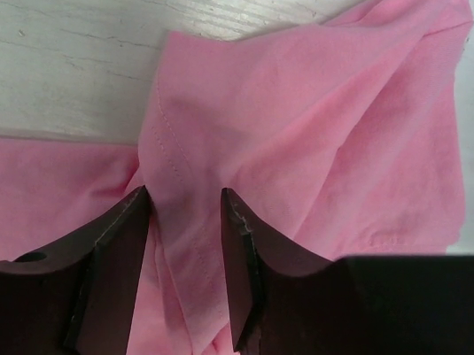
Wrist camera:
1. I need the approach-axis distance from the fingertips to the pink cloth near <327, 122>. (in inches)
About 1.2 in, forward only.
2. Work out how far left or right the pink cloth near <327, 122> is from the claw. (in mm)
64 mm right to line up with the pink cloth near <327, 122>.
